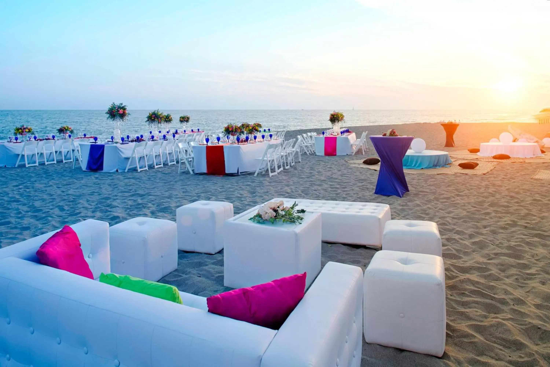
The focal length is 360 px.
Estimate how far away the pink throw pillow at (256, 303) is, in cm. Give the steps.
Edge pixels: (208, 311), (305, 287)
Actual size ≈ 38.0 cm
Size in the image = √((305 - 208)² + (311 - 287)²) = 100 px
Depth = focal length · actual size / size in the image = 360 · 38.0 / 100 = 136.8 cm
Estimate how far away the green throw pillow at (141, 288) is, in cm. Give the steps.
Edge pixels: (100, 274), (180, 296)
Actual size ≈ 37.6 cm
Size in the image = √((180 - 100)² + (296 - 274)²) = 83 px
Depth = focal length · actual size / size in the image = 360 · 37.6 / 83 = 163.1 cm
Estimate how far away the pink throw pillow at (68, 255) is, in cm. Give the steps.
Edge pixels: (65, 225), (86, 277)
Actual size ≈ 30.2 cm
Size in the image = √((86 - 65)² + (277 - 225)²) = 56 px
Depth = focal length · actual size / size in the image = 360 · 30.2 / 56 = 194.1 cm
